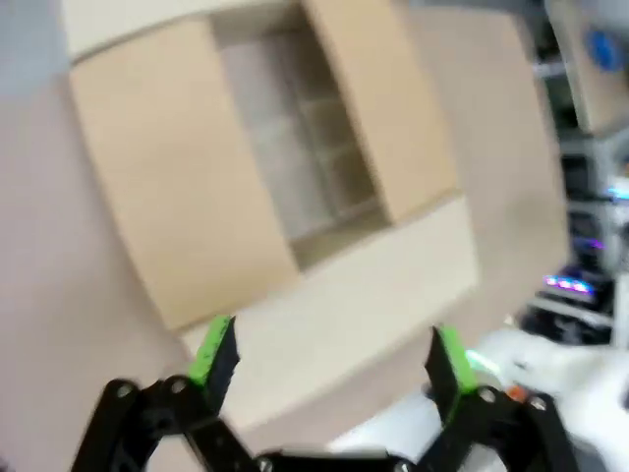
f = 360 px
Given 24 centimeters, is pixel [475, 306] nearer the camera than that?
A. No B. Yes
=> A. No
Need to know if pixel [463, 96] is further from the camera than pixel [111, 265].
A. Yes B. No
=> A. Yes
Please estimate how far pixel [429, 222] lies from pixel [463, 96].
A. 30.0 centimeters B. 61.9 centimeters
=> A. 30.0 centimeters
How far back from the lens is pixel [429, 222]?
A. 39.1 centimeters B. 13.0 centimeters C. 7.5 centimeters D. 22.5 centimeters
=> A. 39.1 centimeters
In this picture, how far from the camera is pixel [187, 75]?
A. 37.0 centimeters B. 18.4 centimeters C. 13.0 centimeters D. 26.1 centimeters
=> D. 26.1 centimeters
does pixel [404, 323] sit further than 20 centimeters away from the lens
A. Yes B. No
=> A. Yes
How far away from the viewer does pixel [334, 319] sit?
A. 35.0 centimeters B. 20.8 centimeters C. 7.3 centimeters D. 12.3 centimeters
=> A. 35.0 centimeters
